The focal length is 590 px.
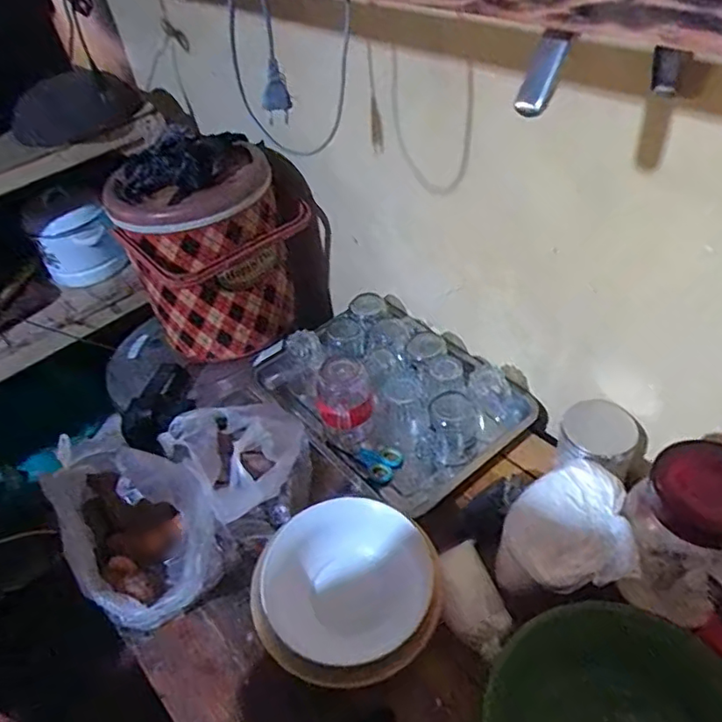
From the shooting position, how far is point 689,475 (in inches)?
21.70

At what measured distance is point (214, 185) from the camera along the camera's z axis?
99.2 centimetres

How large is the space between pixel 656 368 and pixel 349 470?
1.427 feet

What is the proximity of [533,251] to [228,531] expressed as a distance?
1.733 feet

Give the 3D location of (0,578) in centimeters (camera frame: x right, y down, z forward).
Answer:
(-90.0, 54.3, 147.9)

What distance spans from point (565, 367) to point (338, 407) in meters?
0.313

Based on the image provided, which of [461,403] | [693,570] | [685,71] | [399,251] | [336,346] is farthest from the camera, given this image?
[399,251]

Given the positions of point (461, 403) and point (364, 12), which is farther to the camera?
point (461, 403)

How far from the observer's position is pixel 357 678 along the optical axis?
612mm

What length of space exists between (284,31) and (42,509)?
1.358 m

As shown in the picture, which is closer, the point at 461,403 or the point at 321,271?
the point at 461,403

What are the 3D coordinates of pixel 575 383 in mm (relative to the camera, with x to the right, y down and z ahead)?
(286, 30, 791)

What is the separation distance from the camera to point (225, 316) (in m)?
1.068

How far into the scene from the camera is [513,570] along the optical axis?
672 mm

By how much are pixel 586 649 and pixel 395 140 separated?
73.6 centimetres

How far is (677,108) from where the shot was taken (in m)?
0.519

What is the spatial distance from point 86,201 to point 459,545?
1032mm

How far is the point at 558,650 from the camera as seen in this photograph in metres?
0.590

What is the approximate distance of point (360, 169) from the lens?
0.961 m

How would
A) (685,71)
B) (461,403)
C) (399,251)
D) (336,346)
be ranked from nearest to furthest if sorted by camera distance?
1. (685,71)
2. (461,403)
3. (336,346)
4. (399,251)

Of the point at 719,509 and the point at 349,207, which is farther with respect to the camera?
the point at 349,207

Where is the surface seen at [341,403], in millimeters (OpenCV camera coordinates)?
(-28, 60, 833)

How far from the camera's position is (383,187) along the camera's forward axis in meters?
1.004
